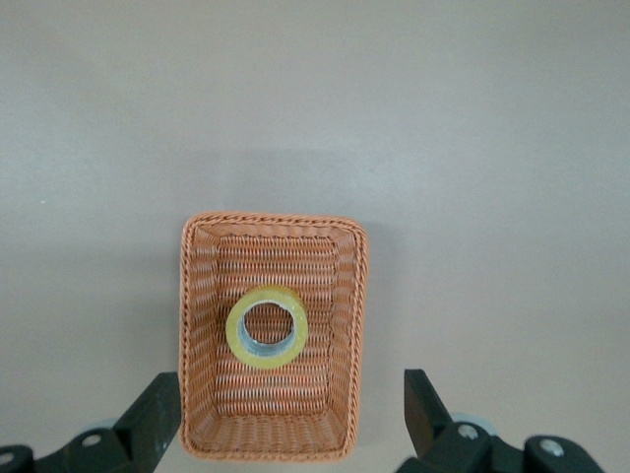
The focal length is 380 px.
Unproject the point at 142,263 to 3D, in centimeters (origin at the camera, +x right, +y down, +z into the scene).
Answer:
(-25.3, 3.7, 54.8)

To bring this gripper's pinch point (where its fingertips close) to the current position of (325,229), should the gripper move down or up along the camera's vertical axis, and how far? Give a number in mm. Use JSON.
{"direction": "up", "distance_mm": 72}

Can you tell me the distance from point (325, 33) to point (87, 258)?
18.40 inches

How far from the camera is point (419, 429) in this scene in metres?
0.12

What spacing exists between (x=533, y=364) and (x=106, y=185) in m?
0.68

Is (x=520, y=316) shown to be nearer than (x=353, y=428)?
No

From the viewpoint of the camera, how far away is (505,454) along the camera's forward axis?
10.1 cm

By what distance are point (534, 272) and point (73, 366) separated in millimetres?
696

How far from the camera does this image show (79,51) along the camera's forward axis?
52.4 cm

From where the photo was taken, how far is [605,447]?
588mm

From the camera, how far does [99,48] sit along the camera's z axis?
0.52 m

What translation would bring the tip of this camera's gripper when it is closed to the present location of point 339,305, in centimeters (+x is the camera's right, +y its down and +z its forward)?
(4.2, 3.7, 38.1)

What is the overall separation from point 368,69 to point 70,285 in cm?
52.8

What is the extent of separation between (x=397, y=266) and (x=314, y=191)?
16.3 centimetres

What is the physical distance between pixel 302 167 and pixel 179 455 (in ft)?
1.52

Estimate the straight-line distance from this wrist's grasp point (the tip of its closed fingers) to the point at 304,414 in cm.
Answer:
46.3

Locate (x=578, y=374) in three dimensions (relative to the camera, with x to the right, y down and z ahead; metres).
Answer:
(0.401, 0.210, 0.579)

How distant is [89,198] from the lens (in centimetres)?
53.9

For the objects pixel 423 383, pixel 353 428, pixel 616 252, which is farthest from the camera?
pixel 616 252

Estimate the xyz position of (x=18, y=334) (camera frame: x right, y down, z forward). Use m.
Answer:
(-0.435, 0.140, 0.548)

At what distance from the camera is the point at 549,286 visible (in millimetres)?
568

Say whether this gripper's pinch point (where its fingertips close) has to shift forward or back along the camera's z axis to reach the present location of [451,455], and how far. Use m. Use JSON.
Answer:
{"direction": "back", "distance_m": 0.071}

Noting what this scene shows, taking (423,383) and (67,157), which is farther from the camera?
(67,157)

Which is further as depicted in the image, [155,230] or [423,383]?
[155,230]

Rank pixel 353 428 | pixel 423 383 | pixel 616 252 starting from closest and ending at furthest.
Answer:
pixel 423 383 < pixel 353 428 < pixel 616 252

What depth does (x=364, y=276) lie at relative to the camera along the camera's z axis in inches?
19.80

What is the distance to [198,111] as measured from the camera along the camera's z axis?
0.54 meters
